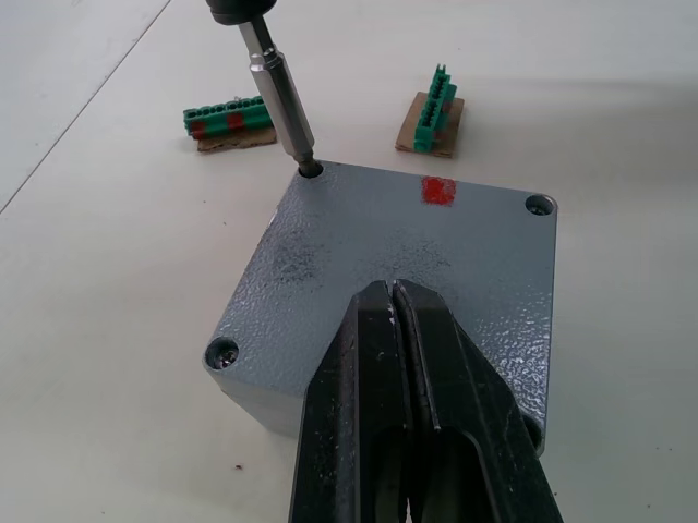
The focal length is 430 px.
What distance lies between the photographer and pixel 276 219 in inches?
4.34

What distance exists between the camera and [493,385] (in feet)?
0.221

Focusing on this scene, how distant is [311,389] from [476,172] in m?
0.141

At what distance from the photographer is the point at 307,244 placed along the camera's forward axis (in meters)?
0.104

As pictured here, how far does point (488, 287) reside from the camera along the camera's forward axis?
0.093 m

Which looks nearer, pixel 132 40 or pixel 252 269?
pixel 252 269

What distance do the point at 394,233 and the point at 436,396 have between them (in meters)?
0.051

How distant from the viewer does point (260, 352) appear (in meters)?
0.088

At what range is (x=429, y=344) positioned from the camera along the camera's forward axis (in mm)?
73

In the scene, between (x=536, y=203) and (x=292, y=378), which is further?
(x=536, y=203)

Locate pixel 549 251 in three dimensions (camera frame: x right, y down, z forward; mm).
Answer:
(47, -2, 100)

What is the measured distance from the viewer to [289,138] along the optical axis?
0.362ft

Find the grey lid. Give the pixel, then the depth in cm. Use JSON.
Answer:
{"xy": [402, 252], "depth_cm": 10.0}

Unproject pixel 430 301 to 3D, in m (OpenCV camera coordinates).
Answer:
(0.017, 0.008, 0.087)

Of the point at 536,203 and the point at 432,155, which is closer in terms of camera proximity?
the point at 536,203

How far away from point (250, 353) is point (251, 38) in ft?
0.217

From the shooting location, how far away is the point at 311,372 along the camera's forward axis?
0.263 ft

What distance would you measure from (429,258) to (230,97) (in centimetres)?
16.3
